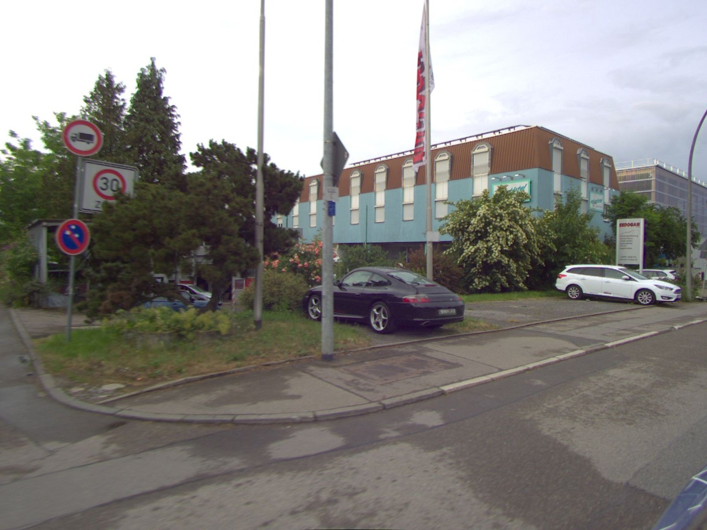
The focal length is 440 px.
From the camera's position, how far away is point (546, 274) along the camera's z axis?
83.6 feet

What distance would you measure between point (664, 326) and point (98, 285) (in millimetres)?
12812

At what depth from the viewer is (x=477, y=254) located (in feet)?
68.3

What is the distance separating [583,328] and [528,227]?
1161cm

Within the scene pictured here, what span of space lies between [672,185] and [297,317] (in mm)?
55224

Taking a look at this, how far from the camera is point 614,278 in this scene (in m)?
17.6

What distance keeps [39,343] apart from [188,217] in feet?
11.5

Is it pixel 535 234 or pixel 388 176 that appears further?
pixel 388 176

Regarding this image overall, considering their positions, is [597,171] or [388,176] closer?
[597,171]

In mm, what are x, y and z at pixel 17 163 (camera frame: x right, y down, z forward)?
(-18587, -5426, 24237)

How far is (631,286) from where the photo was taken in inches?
674

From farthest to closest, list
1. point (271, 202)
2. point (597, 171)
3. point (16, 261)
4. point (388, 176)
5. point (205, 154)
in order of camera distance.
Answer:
point (388, 176) → point (597, 171) → point (16, 261) → point (205, 154) → point (271, 202)

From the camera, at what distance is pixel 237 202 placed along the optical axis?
287 inches

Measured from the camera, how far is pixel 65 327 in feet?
30.9

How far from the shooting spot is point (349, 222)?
45.8m

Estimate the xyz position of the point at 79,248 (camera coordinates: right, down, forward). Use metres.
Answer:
(-4.67, -0.27, 7.48)

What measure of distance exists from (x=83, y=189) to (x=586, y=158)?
120ft

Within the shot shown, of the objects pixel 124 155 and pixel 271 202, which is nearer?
pixel 271 202

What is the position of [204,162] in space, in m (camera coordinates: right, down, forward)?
(-2.99, -1.98, 8.81)

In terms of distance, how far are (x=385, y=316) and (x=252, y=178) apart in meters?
3.61

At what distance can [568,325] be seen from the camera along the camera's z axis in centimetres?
1028

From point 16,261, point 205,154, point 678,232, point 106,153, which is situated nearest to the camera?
point 205,154

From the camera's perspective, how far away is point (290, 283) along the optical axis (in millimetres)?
11775
